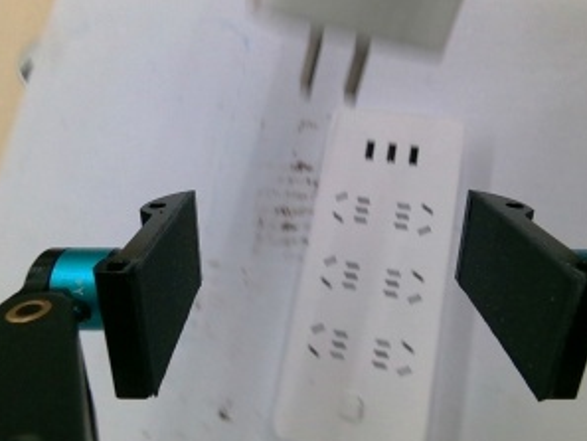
The distance from the camera to the surface at 566,206 is 27.8 centimeters.
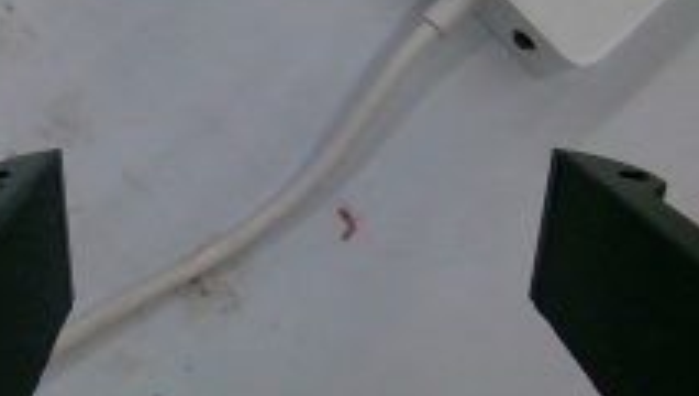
The distance from the camera to the surface at 126,70 is 24.0 centimeters.
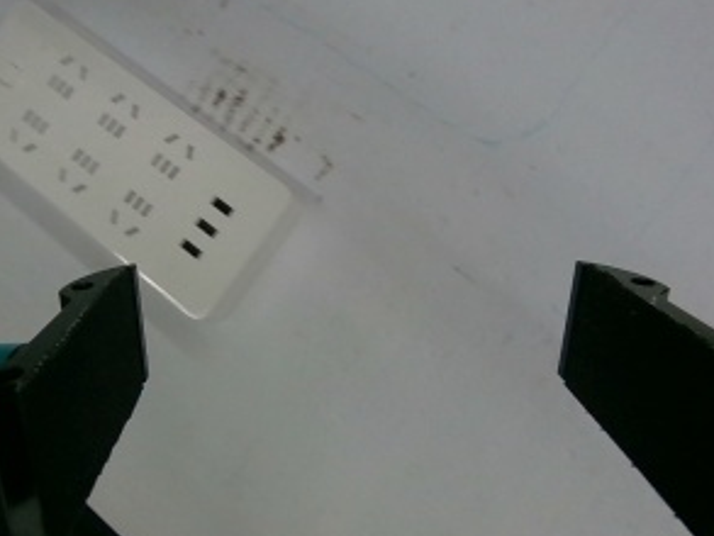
The distance from the camera to the surface at 571,45 is 29.8 centimeters.
